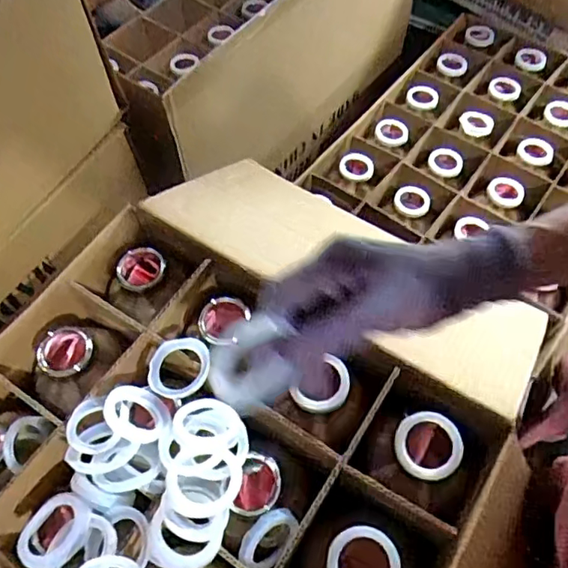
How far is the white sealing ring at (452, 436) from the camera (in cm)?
48.6
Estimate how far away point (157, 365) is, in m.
0.519
